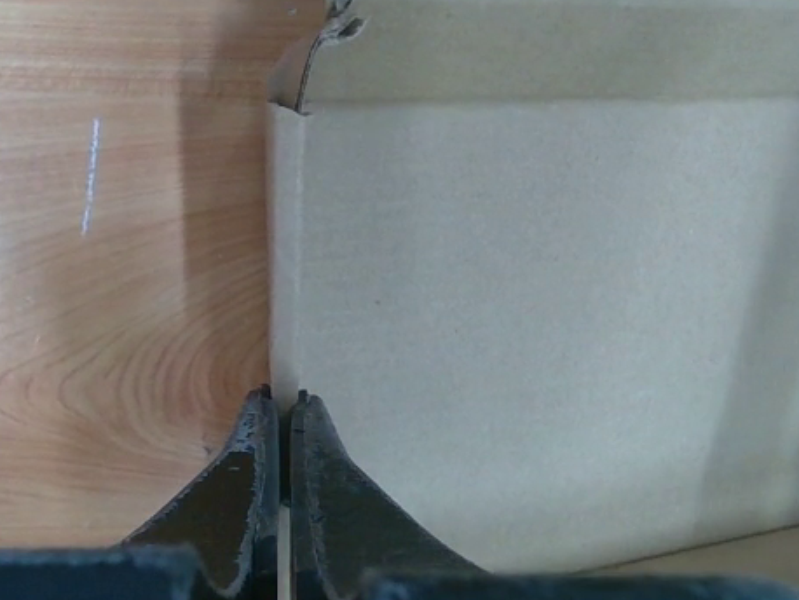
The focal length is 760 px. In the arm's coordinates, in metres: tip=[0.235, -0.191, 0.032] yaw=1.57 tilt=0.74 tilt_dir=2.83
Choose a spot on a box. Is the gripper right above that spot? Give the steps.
Box: pixel (648, 107)
Going straight down, the gripper lands at: (259, 381)
Offset right in the image ≈ 0.092 m
Offset up in the image ≈ 0.063 m
Image right, in the arm's axes = (cos(yaw), sin(yaw)) = (cos(1.57), sin(1.57)) = (0.001, 1.000)
Image up, in the arm's axes = (-sin(yaw), cos(yaw)) = (-1.000, 0.001)
Move = offset right × image right + offset up × image up = 0.092 × (0.001, 1.000) + 0.063 × (-1.000, 0.001) = (-0.063, 0.092) m
Goal = tip + move = (0.235, -0.191) + (-0.063, 0.092) = (0.172, -0.099) m
Length of the move = √((-0.063)² + 0.092²) = 0.112 m
Lined up (within 0.02 m)? 0.112 ≥ 0.02, so no
